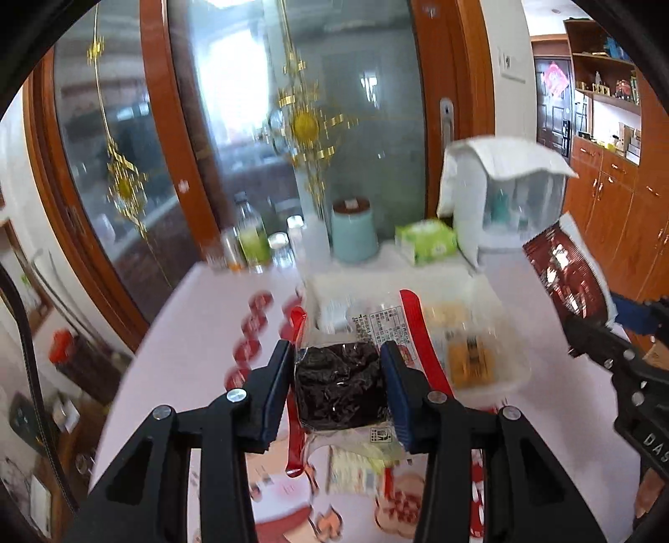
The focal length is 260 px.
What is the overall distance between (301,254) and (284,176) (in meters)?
0.21

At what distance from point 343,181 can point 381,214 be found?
0.455ft

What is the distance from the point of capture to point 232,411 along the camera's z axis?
0.07 m

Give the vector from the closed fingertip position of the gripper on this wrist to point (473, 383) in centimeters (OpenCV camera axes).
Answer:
(18.7, 9.8, 15.5)

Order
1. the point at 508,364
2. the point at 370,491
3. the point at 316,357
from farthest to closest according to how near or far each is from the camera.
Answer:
the point at 508,364 → the point at 370,491 → the point at 316,357

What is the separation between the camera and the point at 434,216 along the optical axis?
65.4 centimetres

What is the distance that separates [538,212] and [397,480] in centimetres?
59.5

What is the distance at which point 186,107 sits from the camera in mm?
471

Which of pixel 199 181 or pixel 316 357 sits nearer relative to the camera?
pixel 316 357

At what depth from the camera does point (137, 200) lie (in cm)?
64.7

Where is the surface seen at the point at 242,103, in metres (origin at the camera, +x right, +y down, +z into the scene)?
(-0.220, -0.438, 0.485)

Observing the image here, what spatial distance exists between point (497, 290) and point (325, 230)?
42.1 centimetres

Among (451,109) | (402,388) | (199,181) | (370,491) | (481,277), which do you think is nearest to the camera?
(402,388)

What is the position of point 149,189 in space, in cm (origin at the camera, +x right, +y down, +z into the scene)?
(-59.0, -30.1, 63.3)

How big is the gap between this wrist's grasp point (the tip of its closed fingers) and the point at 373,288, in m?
0.34

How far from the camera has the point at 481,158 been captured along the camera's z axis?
14.62 inches

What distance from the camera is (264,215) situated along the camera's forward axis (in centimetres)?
67.6

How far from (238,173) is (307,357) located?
633 mm

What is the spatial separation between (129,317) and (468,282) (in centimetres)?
139.5

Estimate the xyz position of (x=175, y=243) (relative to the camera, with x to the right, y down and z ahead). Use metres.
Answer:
(-0.551, -0.140, 0.772)

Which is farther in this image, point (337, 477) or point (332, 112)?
point (332, 112)

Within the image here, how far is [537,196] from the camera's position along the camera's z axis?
0.41 m

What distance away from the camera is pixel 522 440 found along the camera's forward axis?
0.05m

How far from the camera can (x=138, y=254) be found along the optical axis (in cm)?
79.2

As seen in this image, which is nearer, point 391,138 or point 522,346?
point 522,346

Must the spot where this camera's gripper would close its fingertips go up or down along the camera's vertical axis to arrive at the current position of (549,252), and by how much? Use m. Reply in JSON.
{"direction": "up", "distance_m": 0.053}

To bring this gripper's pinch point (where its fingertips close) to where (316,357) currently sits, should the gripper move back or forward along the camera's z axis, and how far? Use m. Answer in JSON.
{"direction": "back", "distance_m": 0.023}
